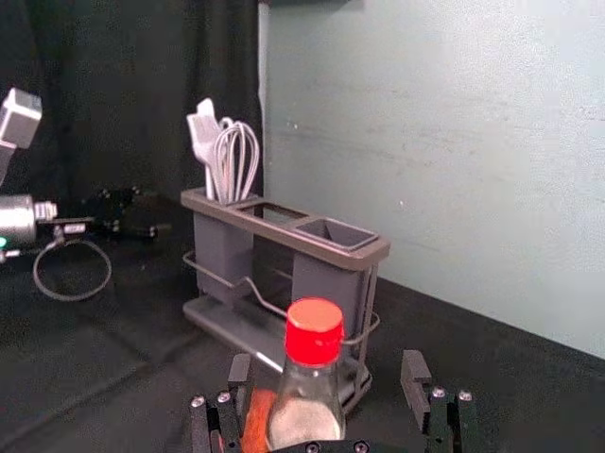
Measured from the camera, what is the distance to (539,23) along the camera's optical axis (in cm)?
62.0

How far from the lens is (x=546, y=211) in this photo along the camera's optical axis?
0.685m

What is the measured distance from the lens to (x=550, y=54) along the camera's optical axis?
0.621 m

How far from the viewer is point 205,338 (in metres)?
0.434

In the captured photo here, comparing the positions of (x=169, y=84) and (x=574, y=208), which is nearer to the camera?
(x=574, y=208)

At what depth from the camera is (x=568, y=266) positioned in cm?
68.8

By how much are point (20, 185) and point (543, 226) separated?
40.83 inches

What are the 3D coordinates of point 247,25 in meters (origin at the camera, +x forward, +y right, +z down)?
(0.923, -0.137, -0.504)

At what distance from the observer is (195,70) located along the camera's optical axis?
2.991 feet

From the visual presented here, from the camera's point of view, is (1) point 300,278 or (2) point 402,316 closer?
(1) point 300,278

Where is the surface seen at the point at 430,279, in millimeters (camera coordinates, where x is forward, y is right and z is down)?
(863, 298, 122)

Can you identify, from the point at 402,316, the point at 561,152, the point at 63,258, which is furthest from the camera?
the point at 561,152

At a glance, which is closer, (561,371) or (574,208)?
(561,371)

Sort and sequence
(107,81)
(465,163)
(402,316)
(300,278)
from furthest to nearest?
(107,81) > (465,163) > (402,316) > (300,278)

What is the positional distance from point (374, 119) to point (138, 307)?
0.626 metres

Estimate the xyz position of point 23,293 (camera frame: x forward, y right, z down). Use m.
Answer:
(0.494, -0.374, 0.089)

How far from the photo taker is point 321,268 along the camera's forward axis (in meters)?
0.318

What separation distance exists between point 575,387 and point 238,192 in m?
0.419

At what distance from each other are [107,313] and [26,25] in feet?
1.951

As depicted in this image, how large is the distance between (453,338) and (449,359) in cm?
4.4

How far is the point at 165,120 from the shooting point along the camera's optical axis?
0.913 meters

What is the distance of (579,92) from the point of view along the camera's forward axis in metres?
0.612

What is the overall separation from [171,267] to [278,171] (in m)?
0.537
